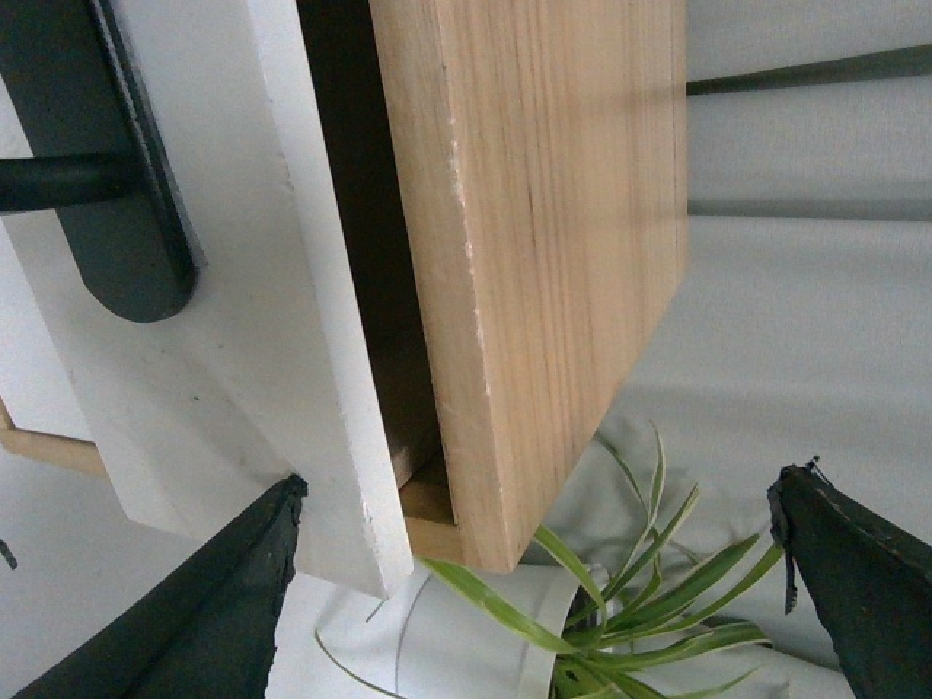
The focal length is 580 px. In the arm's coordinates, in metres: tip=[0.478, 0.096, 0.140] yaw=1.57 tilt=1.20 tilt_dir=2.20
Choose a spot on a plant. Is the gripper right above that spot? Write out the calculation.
Plant: pixel (626, 628)
Going straight down, the gripper lands at: (392, 475)
Gap right in the image: about 0.388 m
Gap up in the image: about -0.172 m
Image right, in the arm's axes = (cos(yaw), sin(yaw)) = (cos(1.57), sin(1.57)) = (0.001, 1.000)
Image up, in the arm's axes = (-sin(yaw), cos(yaw)) = (-1.000, 0.001)
Move = gap right * image right + gap up * image up = 0.388 * (0.001, 1.000) + (-0.172) * (-1.000, 0.001) = (0.172, 0.388) m
New position = tip + move = (0.478, 0.096) + (0.172, 0.388) = (0.650, 0.484) m
Length of the move = sqrt(0.172^2 + 0.388^2) = 0.424 m
Lined up (within 0.02 m)? 0.424 >= 0.02, so no
